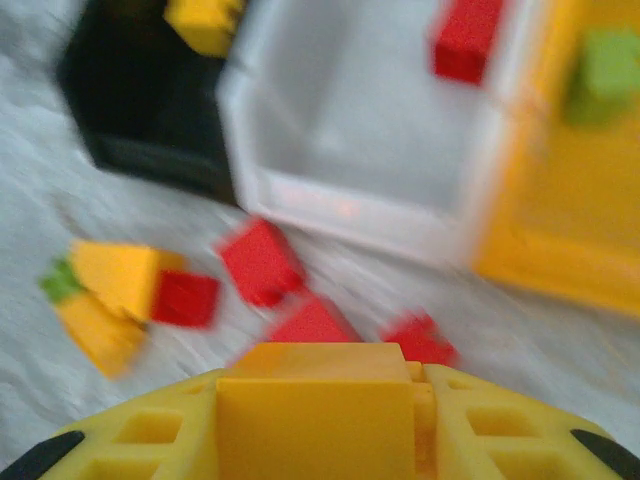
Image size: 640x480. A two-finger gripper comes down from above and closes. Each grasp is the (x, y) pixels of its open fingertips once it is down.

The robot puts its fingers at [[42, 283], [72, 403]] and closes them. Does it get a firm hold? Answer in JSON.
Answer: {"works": false, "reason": "slips"}

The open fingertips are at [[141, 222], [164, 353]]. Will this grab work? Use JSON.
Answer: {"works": true}

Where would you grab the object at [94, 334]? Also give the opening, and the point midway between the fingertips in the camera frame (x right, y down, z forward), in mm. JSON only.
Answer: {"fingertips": [[108, 239], [146, 360]], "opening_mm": 89, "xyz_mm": [-128, 37, 255]}

